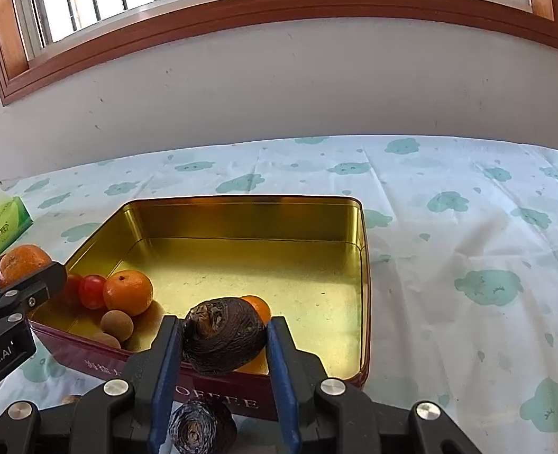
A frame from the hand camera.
Question: Is distance camera to the surface at <180, 401> smaller than 0.1 metres?
Answer: No.

Question: Now find how far the surface at <483, 87> is from the surface at <319, 405>. [meters] Number only.
Answer: 0.76

Question: Which one is closer up, the surface at <40, 9> or the surface at <382, 8>?
Answer: surface at <382, 8>

Question: What distance is the surface at <319, 405> from the camera at? [meters] Number only.
Answer: 0.07

